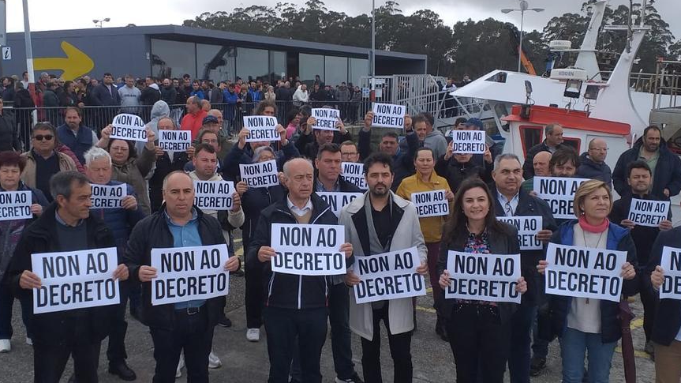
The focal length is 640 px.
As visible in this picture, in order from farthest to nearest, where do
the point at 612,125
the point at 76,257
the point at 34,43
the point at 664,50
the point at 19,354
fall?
the point at 664,50, the point at 34,43, the point at 612,125, the point at 19,354, the point at 76,257

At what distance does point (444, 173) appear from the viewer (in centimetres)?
784

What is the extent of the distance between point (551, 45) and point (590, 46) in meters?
1.30

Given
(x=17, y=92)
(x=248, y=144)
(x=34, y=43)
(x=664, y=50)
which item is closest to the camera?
(x=248, y=144)

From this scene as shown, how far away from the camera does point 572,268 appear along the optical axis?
460 centimetres

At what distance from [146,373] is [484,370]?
326cm

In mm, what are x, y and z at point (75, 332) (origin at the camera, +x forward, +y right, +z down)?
(4347, -1822, 965)

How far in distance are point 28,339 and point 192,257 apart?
3.18 m

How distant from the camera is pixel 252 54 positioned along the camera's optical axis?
34.2 metres

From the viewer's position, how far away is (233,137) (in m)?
20.3

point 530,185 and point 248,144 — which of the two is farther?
point 248,144

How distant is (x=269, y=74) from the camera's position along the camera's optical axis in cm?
3551

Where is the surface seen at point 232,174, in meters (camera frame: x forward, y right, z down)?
(7.49, -1.27, -0.20)

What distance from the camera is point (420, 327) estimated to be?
745 cm

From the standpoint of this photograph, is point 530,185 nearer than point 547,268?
No

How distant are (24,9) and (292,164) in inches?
592

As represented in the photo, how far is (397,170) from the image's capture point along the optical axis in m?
7.90

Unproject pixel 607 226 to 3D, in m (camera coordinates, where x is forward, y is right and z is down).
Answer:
(4.72, 1.95, 0.25)

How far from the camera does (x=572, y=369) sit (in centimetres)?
471

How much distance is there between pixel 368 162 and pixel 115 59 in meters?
26.0

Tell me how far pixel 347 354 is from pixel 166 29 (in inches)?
976

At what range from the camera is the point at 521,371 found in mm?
5347
